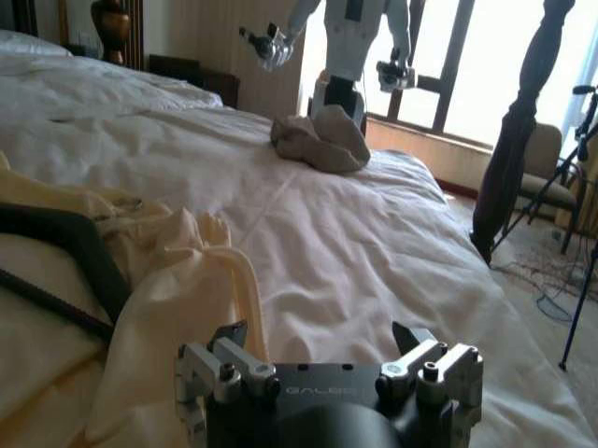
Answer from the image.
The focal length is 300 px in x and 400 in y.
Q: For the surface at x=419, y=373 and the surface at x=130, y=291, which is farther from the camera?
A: It would be the surface at x=130, y=291.
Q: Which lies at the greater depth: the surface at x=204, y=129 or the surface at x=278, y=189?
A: Probably the surface at x=204, y=129.
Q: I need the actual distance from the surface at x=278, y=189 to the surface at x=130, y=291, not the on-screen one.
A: Estimated: 36.7 cm.
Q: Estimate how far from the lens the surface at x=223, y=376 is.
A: I'd say 12.3 cm.
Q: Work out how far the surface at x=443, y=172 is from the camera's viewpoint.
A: The camera is 383.1 cm from the surface at x=443, y=172.
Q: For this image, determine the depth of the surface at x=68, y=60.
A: Maybe 106.8 cm.
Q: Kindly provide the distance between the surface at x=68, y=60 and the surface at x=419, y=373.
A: approx 138.0 cm
